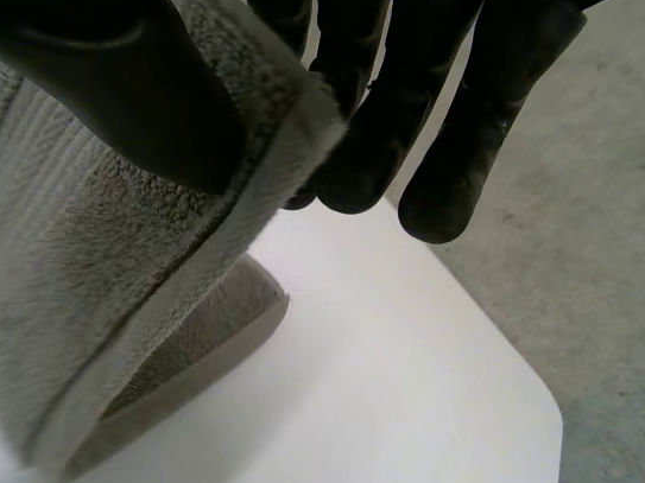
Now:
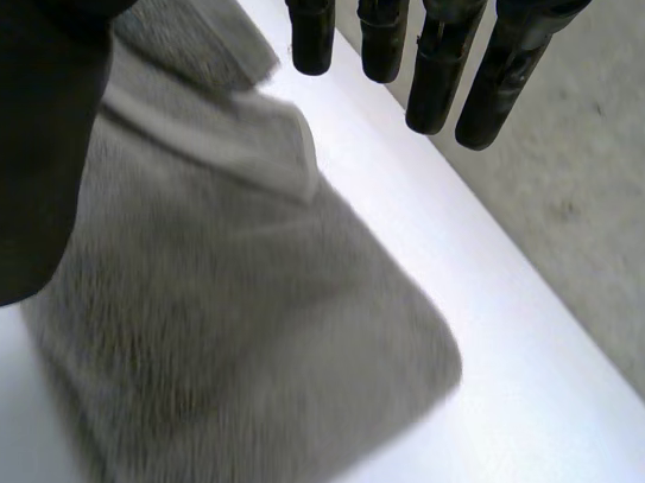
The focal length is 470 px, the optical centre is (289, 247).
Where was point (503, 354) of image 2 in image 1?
[309, 239]
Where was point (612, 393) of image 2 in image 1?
[425, 273]
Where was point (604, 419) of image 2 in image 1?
[409, 291]
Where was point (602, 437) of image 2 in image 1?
[403, 304]
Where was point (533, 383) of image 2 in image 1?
[338, 262]
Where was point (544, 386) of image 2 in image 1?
[350, 264]
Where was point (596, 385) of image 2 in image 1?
[410, 267]
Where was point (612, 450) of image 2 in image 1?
[410, 313]
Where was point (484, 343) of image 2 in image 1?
[290, 230]
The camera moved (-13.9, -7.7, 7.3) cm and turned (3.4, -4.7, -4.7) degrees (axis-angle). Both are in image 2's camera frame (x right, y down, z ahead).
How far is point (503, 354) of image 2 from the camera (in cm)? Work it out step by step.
In image 1: (309, 239)
Lens distortion: small
Corrected for the turn = (309, 239) rotated by (-3.4, 4.7, 4.7) degrees = (347, 270)
Shift in x = 347 - 503 = -156 px
Pixels from centre = 347 - 289 = 58 px
Depth = (focal length × move right - pixels from centre × move ahead) / shift = (470 × (-13.9) - 58 × 7.3) / (-156) = (-6533 - 423.4) / (-156) = -6956.4 / (-156) = 44.6 cm
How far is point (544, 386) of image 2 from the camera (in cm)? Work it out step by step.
In image 1: (350, 264)
Lens distortion: small
Corrected for the turn = (350, 264) rotated by (-3.4, 4.7, 4.7) degrees = (387, 299)
Shift in x = 387 - 544 = -157 px
Pixels from centre = 387 - 289 = 98 px
Depth = (focal length × move right - pixels from centre × move ahead) / shift = (470 × (-13.9) - 98 × 7.3) / (-157) = (-6533 - 715.4) / (-157) = -7248.4 / (-157) = 46.2 cm
